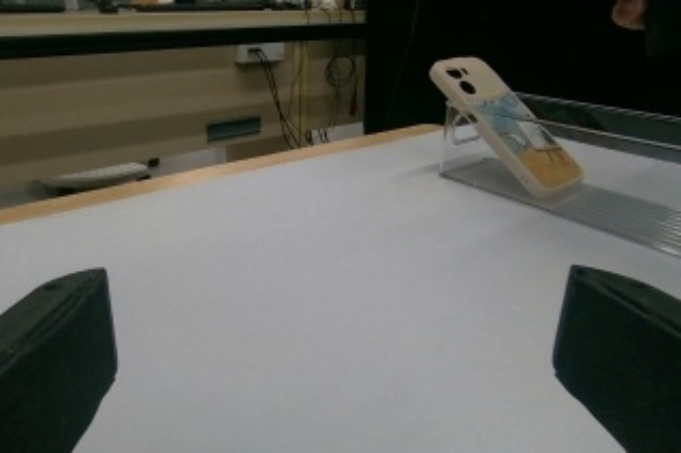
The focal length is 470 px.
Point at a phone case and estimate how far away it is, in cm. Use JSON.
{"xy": [504, 125], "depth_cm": 42.6}
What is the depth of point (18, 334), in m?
0.066
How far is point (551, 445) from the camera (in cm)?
18.6
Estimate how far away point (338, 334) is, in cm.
25.0
